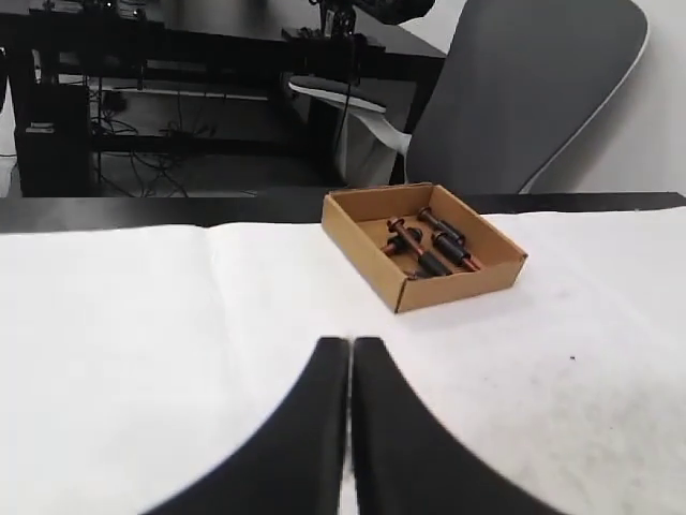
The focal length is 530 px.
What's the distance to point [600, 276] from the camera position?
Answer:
The camera is 58.8 centimeters from point [600, 276].
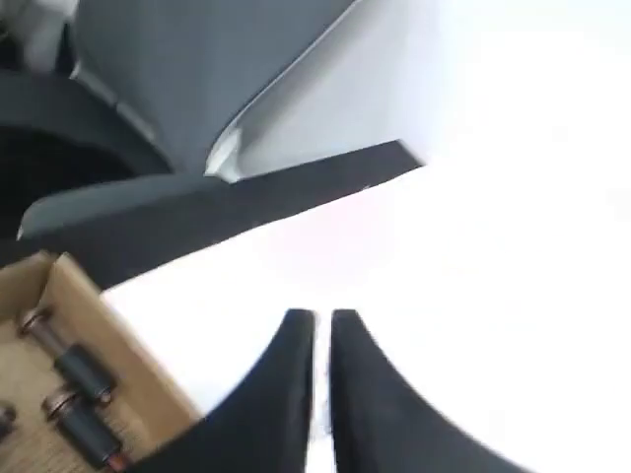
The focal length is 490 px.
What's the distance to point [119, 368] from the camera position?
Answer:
The camera is 27.8 centimeters from point [119, 368].
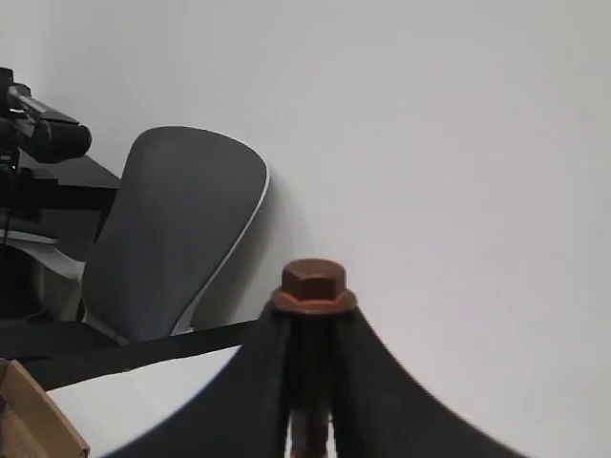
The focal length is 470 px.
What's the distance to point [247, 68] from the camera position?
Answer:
The camera is 98.6 centimeters from point [247, 68].
